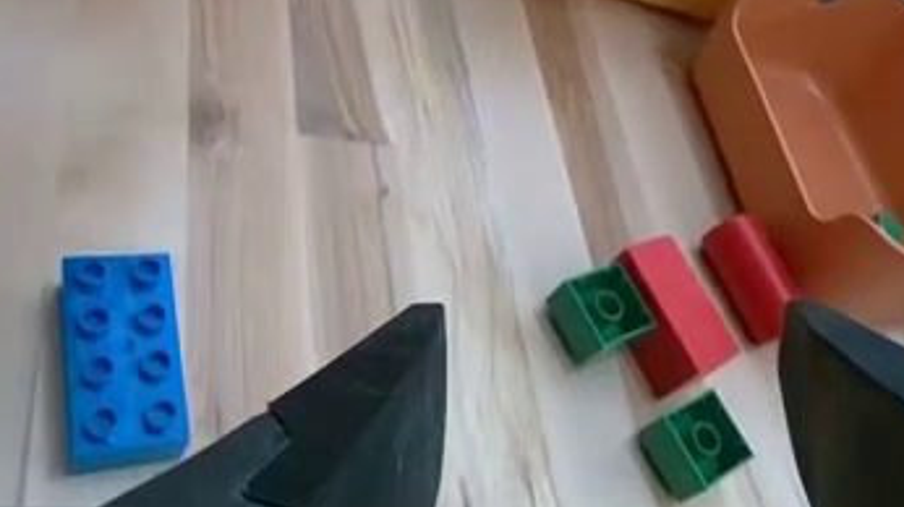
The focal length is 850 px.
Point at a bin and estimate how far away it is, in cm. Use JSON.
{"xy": [855, 137], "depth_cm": 53.9}
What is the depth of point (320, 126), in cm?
36.3
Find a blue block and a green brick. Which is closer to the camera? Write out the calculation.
Blue block: at (124, 361), depth ≈ 25.4 cm
Green brick: at (698, 450), depth ≈ 33.3 cm
Compare the depths: 25.4 < 33.3
Closer to the camera: blue block
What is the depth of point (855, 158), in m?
0.53
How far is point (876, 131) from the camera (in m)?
0.53
